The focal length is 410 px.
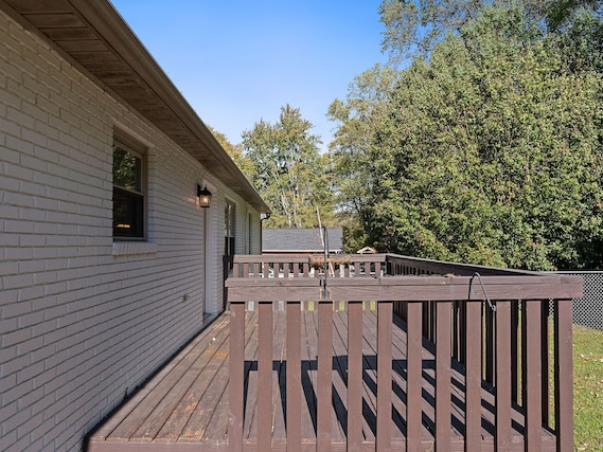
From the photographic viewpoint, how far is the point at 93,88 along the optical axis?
284cm

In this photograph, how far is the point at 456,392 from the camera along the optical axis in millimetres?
3004

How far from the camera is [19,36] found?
2.04 metres

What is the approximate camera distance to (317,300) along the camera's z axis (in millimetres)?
2253

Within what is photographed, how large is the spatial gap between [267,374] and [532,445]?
59.7 inches

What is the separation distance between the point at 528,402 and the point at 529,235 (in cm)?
790

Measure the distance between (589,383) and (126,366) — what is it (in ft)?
15.9

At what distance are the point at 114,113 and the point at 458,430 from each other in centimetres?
326

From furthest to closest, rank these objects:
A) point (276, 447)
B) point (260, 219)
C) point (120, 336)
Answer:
1. point (260, 219)
2. point (120, 336)
3. point (276, 447)

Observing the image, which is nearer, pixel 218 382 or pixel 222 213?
pixel 218 382

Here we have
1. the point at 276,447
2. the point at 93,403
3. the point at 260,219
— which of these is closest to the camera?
the point at 276,447

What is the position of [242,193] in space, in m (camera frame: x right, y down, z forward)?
(-1.40, -0.78, 9.71)

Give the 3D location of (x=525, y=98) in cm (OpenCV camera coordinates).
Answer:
(509, -290, 942)

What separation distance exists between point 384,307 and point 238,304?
0.80m

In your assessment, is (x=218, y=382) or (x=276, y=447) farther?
(x=218, y=382)

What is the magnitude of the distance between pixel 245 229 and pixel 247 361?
8.18 meters

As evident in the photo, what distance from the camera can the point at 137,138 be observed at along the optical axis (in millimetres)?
3676

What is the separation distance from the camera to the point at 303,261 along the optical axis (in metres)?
5.94

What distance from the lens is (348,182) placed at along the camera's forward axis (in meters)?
27.7

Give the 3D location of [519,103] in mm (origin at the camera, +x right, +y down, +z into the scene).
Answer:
(4967, -2798, 9416)

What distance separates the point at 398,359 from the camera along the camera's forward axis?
12.4 ft

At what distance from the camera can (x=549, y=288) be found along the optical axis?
231 cm

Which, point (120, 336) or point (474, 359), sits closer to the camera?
point (474, 359)
